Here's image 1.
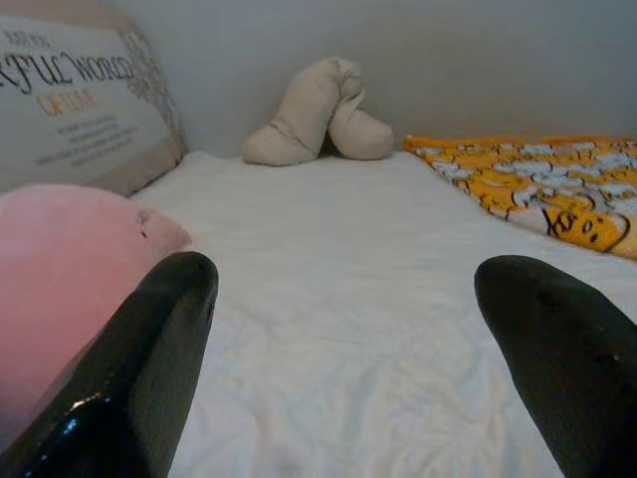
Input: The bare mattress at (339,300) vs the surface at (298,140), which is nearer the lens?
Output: the bare mattress at (339,300)
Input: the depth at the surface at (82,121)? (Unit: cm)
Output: ~81.3 centimetres
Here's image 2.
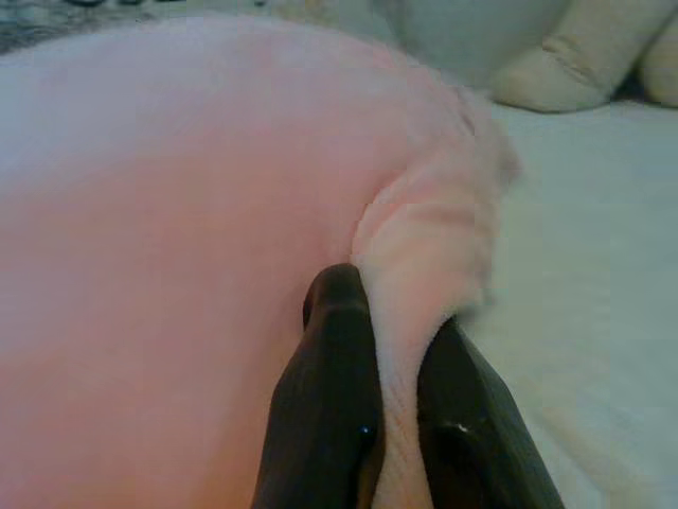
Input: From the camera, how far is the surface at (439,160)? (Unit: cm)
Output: ~11.8 centimetres
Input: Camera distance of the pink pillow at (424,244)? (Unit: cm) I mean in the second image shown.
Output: ~9.2 centimetres
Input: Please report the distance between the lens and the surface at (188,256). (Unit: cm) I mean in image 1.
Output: ~9.6 centimetres
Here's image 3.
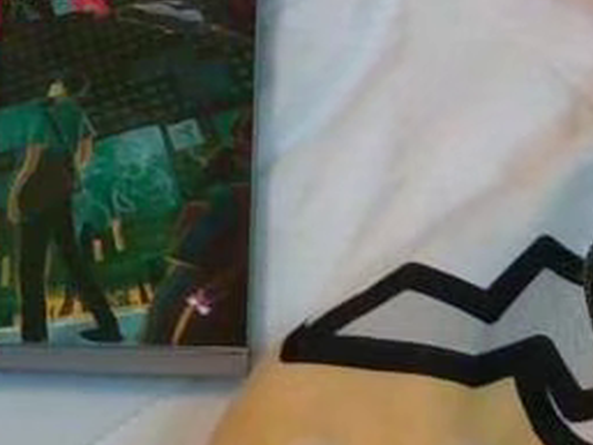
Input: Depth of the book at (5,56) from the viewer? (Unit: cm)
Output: ~24.0 centimetres
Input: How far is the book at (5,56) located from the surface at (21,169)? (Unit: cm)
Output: ~3.9 centimetres
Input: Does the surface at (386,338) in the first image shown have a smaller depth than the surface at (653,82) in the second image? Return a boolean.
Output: true
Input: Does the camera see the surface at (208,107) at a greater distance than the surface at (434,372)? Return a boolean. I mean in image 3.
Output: true
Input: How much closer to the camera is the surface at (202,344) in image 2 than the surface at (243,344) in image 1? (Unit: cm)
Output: 34.4 centimetres
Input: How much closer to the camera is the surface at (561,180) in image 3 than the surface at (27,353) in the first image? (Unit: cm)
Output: 9.2 centimetres
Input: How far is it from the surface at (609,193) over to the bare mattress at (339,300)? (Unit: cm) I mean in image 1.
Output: ~66.4 centimetres
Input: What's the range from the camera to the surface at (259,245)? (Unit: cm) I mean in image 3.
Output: ~21.3 centimetres
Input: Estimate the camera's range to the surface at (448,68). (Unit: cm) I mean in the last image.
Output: ~24.9 centimetres
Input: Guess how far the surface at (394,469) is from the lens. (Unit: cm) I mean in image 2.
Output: ~6.0 centimetres
